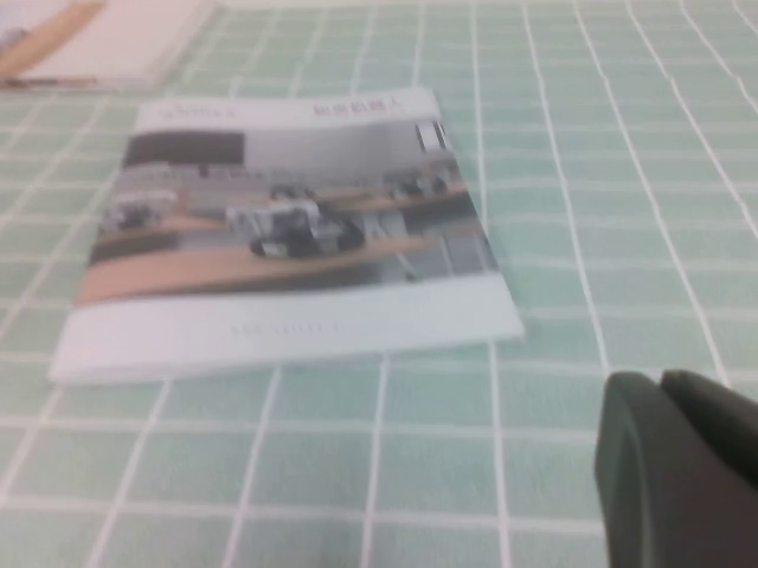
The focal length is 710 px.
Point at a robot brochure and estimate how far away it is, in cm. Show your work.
Position in the image: (277, 231)
Edges: (92, 247), (473, 202)
Span in pixels = sqrt((473 - 92)^2 + (247 - 202)^2) = 384 px
True span ≈ 20.8 cm
Distance from the camera = focal length * true span / span in pixels = 710 * 20.8 / 384 = 38.5 cm
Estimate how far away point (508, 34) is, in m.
0.617
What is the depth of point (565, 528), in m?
0.249
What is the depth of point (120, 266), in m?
0.364
